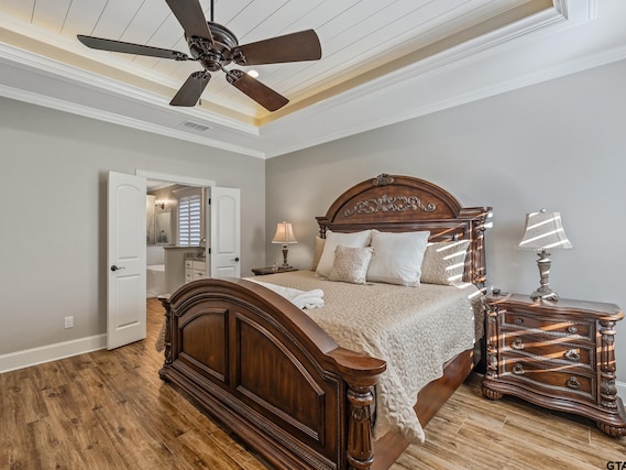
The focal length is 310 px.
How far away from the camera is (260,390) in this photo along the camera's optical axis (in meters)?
1.81

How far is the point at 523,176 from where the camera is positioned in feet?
9.39

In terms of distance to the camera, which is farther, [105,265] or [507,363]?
[105,265]

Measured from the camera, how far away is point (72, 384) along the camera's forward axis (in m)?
2.57

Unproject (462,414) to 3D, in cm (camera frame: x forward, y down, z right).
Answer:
(228, 130, 108)

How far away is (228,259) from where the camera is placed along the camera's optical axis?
468 centimetres

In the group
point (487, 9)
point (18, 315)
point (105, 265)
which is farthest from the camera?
point (105, 265)

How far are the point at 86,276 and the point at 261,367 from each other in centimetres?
276

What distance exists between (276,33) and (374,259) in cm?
219

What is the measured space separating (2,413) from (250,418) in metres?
1.91

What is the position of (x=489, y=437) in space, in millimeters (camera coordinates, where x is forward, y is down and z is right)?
(2020, 1294, 1120)

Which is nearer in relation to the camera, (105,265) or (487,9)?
(487,9)

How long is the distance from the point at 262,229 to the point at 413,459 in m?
4.06

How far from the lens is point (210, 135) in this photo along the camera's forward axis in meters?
4.30

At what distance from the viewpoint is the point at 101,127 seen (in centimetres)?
345

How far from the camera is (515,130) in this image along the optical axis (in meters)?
2.90

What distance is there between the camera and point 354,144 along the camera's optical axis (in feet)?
13.4

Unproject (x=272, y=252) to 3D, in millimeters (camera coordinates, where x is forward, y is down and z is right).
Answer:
(5211, 300, -705)

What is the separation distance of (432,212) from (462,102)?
1.14m

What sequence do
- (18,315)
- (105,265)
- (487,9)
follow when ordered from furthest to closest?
(105,265) > (18,315) > (487,9)

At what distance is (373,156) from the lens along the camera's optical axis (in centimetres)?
389

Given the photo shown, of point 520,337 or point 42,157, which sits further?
point 42,157

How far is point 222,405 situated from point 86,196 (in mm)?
2851
